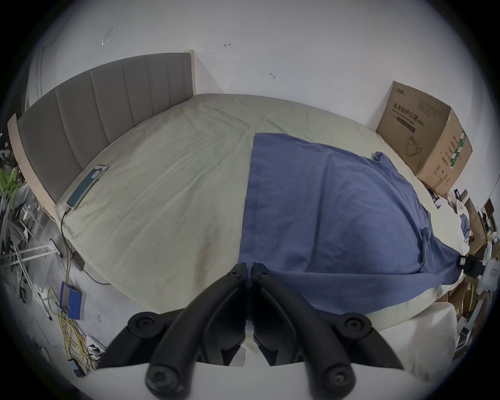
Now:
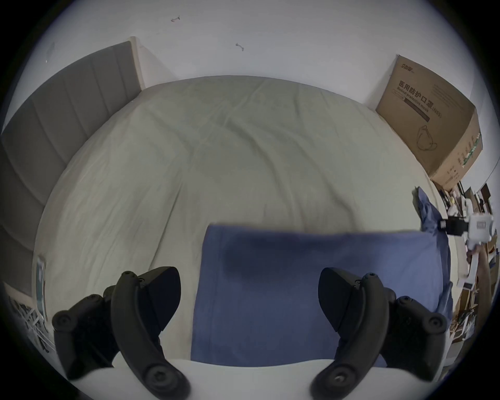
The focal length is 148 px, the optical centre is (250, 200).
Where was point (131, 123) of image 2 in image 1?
[200, 111]
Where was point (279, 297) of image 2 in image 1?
[291, 168]
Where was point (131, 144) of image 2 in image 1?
[206, 119]
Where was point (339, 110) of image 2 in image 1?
[338, 124]
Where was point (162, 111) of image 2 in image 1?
[222, 109]
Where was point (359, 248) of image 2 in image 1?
[333, 168]
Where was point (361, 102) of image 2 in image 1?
[363, 123]
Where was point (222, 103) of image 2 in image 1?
[261, 111]
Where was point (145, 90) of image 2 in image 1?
[196, 96]
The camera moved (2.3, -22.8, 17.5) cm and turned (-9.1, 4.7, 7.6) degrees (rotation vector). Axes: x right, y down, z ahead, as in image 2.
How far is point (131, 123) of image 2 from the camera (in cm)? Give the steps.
In image 1: (200, 111)
Lens distortion: too large to triangulate
Estimated depth ~ 30.6 cm
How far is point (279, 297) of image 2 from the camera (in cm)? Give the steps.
In image 1: (291, 168)
Lens distortion: too large to triangulate
Estimated depth ~ 12.8 cm
